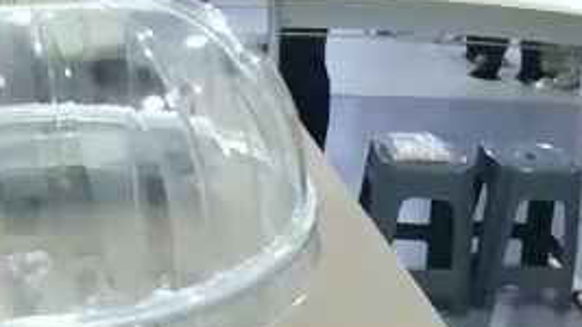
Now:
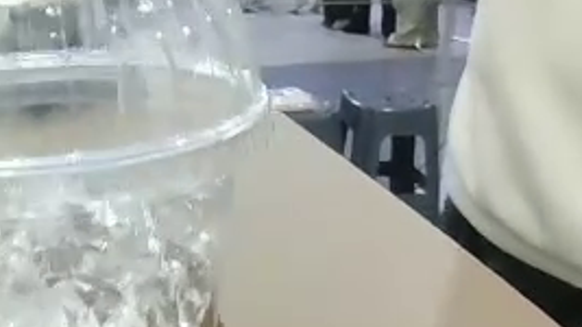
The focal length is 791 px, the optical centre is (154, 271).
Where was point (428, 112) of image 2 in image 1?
[572, 177]
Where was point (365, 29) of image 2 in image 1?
[507, 68]
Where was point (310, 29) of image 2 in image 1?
[451, 61]
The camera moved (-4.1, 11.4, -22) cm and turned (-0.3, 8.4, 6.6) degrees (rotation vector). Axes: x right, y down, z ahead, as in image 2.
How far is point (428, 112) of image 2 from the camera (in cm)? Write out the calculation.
In image 1: (572, 177)
Lens distortion: too large to triangulate
Estimated depth ≈ 231.3 cm
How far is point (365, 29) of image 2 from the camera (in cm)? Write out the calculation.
In image 1: (507, 68)
Lens distortion: too large to triangulate
Estimated depth ≈ 490.7 cm
